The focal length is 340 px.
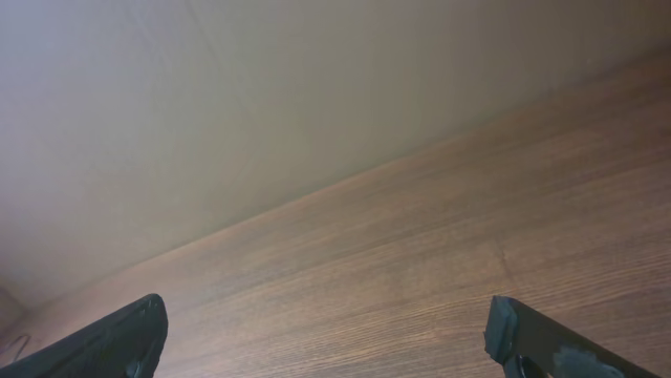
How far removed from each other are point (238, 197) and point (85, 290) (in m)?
0.461

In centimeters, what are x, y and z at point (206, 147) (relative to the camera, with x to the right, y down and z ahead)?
(-23.8, -7.6, 63.9)

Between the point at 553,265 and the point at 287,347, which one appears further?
the point at 287,347

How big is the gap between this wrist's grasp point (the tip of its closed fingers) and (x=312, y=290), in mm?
325

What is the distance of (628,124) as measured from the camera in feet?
1.301

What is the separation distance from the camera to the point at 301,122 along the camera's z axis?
60.5 cm

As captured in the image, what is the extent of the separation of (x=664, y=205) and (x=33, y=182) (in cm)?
99.4

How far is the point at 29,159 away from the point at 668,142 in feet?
3.296

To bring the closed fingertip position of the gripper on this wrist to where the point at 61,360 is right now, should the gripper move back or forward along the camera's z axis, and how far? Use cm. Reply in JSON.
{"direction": "back", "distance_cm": 3.6}

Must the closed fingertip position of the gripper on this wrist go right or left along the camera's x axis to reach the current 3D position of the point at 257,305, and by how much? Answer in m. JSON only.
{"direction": "left", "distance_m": 0.095}

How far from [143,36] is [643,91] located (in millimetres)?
735

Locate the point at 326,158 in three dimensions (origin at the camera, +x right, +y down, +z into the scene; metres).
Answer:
(-0.011, -0.055, 0.634)

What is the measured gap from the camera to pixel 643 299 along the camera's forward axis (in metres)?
0.234

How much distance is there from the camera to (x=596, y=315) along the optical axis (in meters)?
0.239

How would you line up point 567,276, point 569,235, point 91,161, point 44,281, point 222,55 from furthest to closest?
1. point 44,281
2. point 91,161
3. point 222,55
4. point 569,235
5. point 567,276

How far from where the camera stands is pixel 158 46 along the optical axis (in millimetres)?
561

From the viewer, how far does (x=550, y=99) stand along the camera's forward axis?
0.533 m

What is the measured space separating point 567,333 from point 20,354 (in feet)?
3.014

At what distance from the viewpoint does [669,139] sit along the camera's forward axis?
13.70 inches

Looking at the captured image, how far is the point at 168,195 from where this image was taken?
2.278 feet

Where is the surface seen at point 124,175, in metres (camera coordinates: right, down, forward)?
(-0.419, -0.024, 0.679)

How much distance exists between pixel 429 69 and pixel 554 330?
538mm

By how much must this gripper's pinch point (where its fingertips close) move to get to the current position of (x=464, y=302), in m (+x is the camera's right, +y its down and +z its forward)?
(0.116, 0.066, 0.202)

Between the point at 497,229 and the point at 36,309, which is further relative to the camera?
the point at 36,309

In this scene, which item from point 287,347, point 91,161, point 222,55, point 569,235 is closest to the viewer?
point 569,235

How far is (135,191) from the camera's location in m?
0.695

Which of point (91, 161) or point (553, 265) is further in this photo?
point (91, 161)
